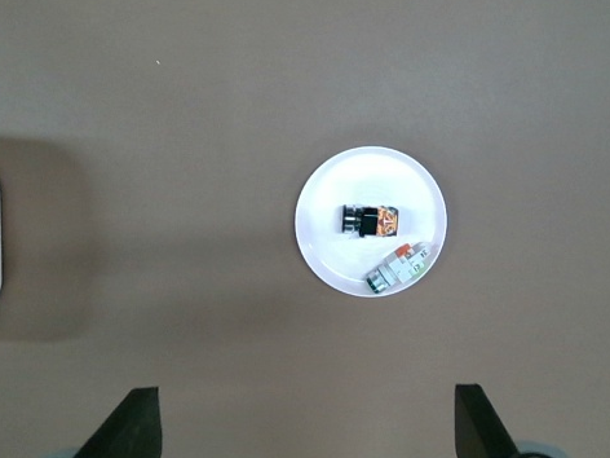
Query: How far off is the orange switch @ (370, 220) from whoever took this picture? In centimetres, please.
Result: About 59.2 cm.
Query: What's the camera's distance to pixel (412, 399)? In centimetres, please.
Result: About 65.2 cm.
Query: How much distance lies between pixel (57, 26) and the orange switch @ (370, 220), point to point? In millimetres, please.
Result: About 440 mm.
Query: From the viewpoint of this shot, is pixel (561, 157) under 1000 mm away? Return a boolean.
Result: True
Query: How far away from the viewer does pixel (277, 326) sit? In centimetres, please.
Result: About 64.8 cm.
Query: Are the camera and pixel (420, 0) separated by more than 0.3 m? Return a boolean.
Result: True
